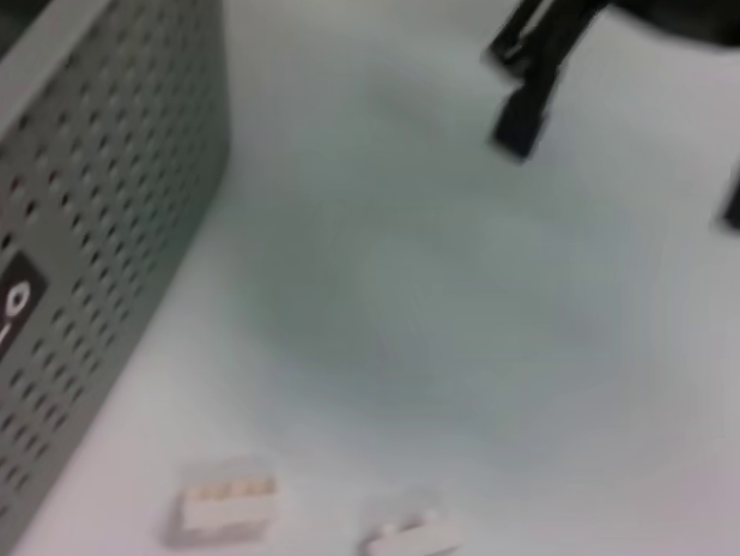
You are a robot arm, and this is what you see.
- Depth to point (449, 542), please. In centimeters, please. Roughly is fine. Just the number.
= 25
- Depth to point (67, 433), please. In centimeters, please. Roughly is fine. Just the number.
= 24
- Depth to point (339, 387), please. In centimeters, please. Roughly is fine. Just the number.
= 28
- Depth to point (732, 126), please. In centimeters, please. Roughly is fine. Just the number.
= 37
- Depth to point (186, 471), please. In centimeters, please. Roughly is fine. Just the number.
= 26
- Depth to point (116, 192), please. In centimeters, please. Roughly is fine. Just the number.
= 21
